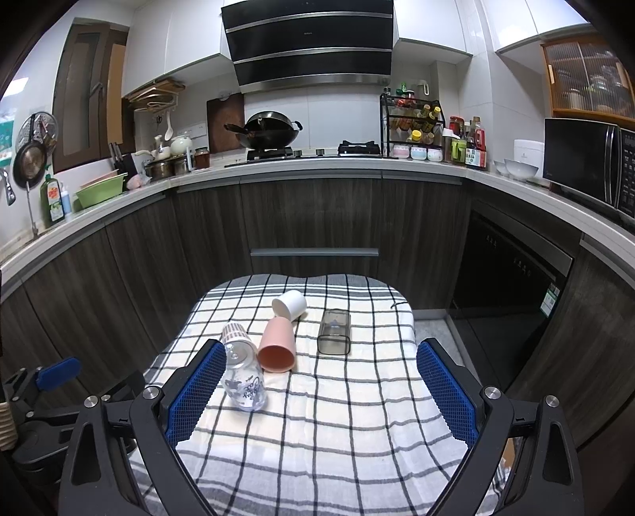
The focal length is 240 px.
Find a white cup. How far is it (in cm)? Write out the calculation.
Location: (290, 305)
Endpoints: (275, 314), (305, 298)
Size in pixels = √((305 - 275)² + (314 - 298)²) = 34 px
Real size ≈ 8.3 cm
Distance from the camera = focal length · real size / size in pixels = 240 · 8.3 / 34 = 58.6 cm
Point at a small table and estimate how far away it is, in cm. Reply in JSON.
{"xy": [397, 301], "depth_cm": 63.0}
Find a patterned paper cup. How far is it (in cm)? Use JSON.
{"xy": [233, 332], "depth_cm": 45.6}
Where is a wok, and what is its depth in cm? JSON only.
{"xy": [269, 133], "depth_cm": 98.6}
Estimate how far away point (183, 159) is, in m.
1.237
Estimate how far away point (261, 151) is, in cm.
108.8
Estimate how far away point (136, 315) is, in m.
0.767
